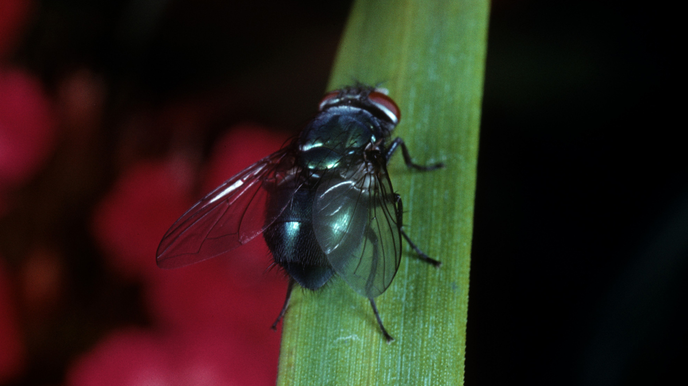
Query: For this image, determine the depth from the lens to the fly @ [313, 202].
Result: 2.2 cm
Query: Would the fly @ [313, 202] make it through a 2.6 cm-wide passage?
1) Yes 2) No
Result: 1
